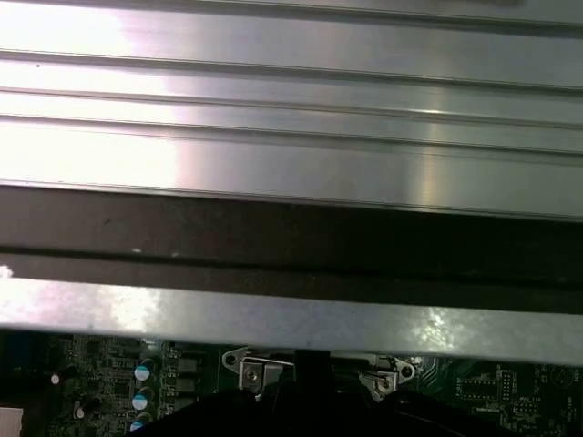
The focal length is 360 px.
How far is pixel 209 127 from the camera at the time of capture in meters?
0.217

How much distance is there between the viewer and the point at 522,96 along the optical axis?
215 millimetres

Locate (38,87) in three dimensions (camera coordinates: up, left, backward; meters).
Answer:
(0.082, 0.151, -0.214)

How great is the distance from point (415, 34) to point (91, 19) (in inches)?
7.70

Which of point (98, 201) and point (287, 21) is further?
point (287, 21)

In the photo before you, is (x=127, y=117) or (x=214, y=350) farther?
(x=127, y=117)

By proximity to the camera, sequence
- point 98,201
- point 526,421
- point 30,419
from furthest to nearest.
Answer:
point 526,421
point 30,419
point 98,201

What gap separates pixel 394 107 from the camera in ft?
0.709

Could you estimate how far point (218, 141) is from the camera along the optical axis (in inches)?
8.59

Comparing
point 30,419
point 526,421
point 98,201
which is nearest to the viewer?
point 98,201

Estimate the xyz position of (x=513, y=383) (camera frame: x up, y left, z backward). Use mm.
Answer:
(-87, -122, -195)

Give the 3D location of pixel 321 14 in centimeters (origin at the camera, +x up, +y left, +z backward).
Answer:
(12.6, -1.8, -21.5)

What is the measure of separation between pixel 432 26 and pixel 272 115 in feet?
0.361

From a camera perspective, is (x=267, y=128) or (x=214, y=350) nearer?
(x=214, y=350)

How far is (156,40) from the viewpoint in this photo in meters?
0.214

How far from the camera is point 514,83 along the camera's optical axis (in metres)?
0.212

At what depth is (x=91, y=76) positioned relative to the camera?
0.215 m

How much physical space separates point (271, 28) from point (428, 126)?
0.364 feet

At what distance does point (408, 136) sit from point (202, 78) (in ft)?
0.420

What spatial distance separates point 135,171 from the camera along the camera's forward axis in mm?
217

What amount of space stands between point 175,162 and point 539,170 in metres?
0.221

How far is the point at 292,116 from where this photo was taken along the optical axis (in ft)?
0.714

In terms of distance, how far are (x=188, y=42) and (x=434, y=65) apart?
148 millimetres
